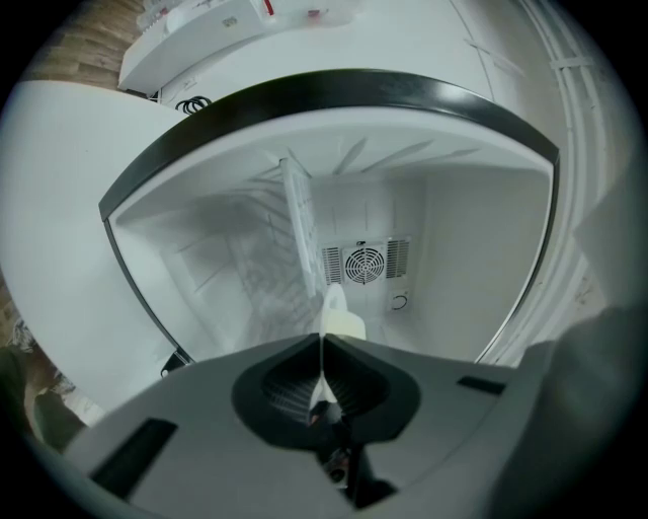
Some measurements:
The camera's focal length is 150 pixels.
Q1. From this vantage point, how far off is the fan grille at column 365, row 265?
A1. That's 11.8 in.

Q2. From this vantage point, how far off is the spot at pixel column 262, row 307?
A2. That's 13.6 in.

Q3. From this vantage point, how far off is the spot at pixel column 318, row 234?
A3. That's 11.2 in.

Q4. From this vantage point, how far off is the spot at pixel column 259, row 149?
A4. That's 2.4 in.

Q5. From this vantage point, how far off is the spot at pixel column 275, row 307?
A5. That's 14.3 in.

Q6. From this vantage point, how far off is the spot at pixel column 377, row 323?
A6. That's 14.4 in.

